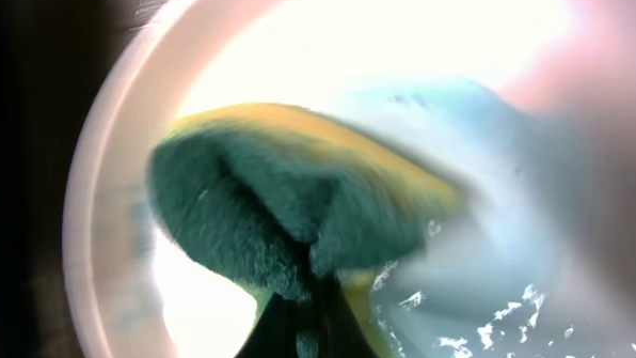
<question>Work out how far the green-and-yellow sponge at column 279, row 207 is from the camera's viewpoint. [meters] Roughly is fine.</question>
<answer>0.10</answer>
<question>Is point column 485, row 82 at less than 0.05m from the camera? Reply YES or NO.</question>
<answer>NO.</answer>
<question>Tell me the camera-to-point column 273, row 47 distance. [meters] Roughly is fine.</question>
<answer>0.09</answer>
